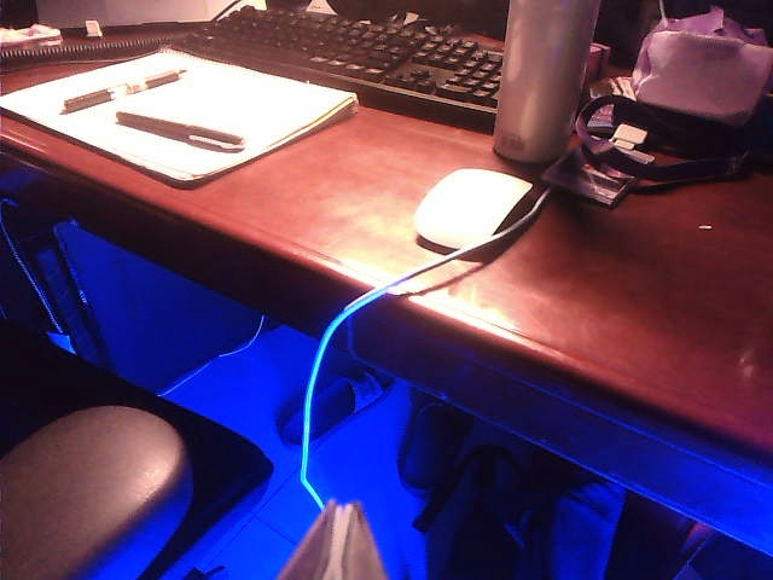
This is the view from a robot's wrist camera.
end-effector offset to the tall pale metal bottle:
Right by 0.120 m, up by 0.016 m, forward by 0.390 m
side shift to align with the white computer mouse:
Right by 0.058 m
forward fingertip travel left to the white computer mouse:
0.294 m
